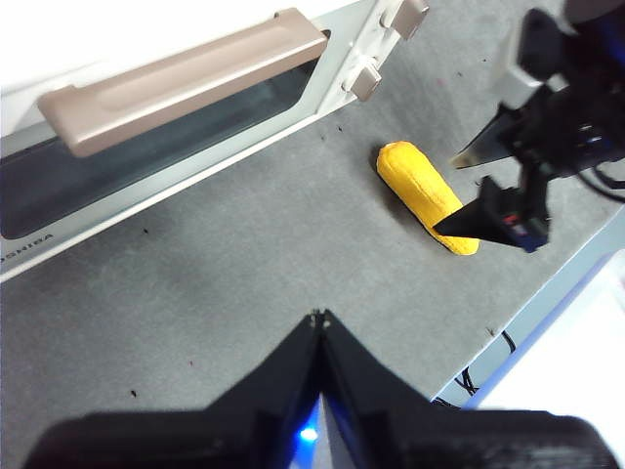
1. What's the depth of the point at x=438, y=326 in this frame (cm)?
approximately 41.4 cm
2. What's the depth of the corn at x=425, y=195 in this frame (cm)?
approximately 42.2 cm
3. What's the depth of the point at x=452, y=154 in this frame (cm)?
approximately 49.6 cm
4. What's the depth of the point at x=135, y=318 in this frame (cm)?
approximately 33.5 cm
